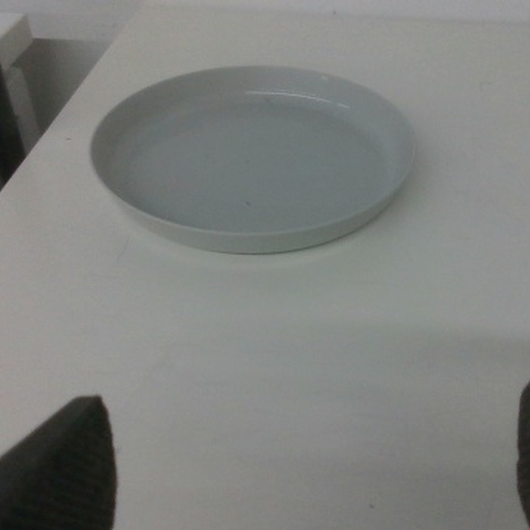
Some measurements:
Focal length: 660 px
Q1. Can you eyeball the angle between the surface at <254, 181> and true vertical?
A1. approx. 89°

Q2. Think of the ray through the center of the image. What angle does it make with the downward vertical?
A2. approx. 50°

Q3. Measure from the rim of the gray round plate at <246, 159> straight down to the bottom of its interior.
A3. approx. 0.017 meters

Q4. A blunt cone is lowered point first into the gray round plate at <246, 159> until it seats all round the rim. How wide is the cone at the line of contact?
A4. approx. 0.178 meters

